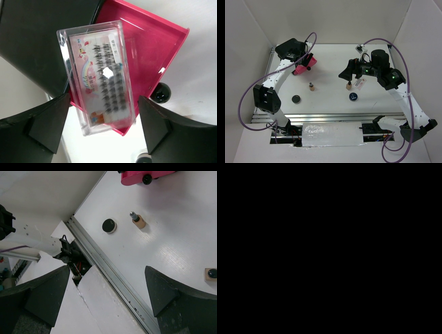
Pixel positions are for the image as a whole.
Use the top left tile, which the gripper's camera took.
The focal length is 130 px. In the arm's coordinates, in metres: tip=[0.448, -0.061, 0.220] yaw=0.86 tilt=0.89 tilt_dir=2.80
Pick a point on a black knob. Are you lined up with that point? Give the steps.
Black knob: pixel (160, 92)
Going straight down, the gripper lands at: (139, 83)
Gap right in the image ≈ 0.057 m
Gap up in the image ≈ 0.001 m
Image right, in the arm's axes = (cos(yaw), sin(yaw)) = (cos(0.86), sin(0.86)) = (0.652, 0.758)
Image up, in the arm's axes = (-sin(yaw), cos(yaw)) = (-0.758, 0.652)
Move = gap right × image right + gap up × image up = 0.057 × (0.652, 0.758) + 0.001 × (-0.758, 0.652) = (0.036, 0.044) m
Target = tip + move = (0.448, -0.061) + (0.036, 0.044) = (0.484, -0.017) m
Distance to move = √(0.036² + 0.044²) = 0.057 m
Lined up (within 0.02 m)? 0.057 ≥ 0.02, so no
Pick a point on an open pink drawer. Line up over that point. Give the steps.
Open pink drawer: pixel (152, 47)
Going straight down, the gripper lands at: (139, 83)
Gap right in the image ≈ 0.043 m
Gap up in the image ≈ 0.065 m
Image right, in the arm's axes = (cos(yaw), sin(yaw)) = (cos(0.86), sin(0.86)) = (0.652, 0.758)
Image up, in the arm's axes = (-sin(yaw), cos(yaw)) = (-0.758, 0.652)
Move = gap right × image right + gap up × image up = 0.043 × (0.652, 0.758) + 0.065 × (-0.758, 0.652) = (-0.021, 0.075) m
Target = tip + move = (0.448, -0.061) + (-0.021, 0.075) = (0.427, 0.014) m
Distance to move = √((-0.021)² + 0.075²) = 0.078 m
Lined up before moving (within 0.02 m)? 0.078 ≥ 0.02, so no
